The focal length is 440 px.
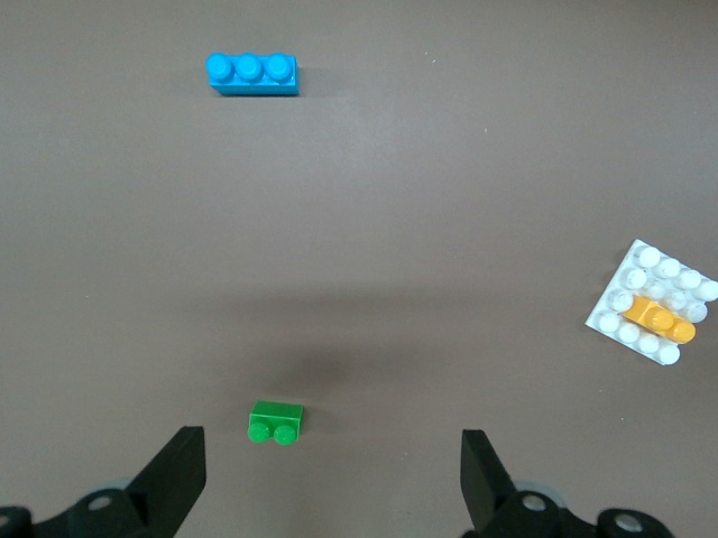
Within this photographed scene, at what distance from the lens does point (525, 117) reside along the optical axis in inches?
20.73

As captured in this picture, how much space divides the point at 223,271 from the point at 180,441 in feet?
1.243

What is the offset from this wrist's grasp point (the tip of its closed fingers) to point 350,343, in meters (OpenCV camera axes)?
(-0.005, 0.028, 0.401)

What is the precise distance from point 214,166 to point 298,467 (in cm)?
41.2

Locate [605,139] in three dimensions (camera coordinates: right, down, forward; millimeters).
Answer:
(301, -167, 535)

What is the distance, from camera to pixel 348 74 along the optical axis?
51.2 cm

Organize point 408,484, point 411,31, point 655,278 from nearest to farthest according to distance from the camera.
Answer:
point 411,31 → point 655,278 → point 408,484

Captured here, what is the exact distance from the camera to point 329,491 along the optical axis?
601mm

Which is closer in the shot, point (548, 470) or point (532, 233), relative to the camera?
point (532, 233)

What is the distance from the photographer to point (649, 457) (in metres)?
0.610

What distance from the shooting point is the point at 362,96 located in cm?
51.6

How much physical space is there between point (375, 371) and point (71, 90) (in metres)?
0.500

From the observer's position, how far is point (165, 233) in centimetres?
53.3

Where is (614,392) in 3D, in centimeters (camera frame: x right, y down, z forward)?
(34.5, 16.3, 59.2)

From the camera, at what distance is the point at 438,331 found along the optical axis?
567 millimetres

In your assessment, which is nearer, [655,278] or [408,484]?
[655,278]

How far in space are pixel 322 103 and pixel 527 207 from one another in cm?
28.4

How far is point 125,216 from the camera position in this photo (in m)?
0.528

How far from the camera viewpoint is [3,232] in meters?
0.526

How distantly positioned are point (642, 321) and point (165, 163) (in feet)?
2.009

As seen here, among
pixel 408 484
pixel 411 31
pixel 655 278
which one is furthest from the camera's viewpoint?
pixel 408 484

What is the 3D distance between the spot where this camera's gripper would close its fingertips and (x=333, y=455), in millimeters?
467

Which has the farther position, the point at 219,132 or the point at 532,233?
the point at 532,233

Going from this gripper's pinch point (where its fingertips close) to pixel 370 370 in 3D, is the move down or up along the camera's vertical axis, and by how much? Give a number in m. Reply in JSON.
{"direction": "down", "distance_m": 0.065}

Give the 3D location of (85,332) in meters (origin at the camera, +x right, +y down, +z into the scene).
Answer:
(-0.353, 0.074, 0.551)

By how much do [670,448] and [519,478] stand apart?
0.217 m

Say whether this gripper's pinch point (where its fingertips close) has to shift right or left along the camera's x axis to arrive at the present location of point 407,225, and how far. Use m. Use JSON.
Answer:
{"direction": "right", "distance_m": 0.067}
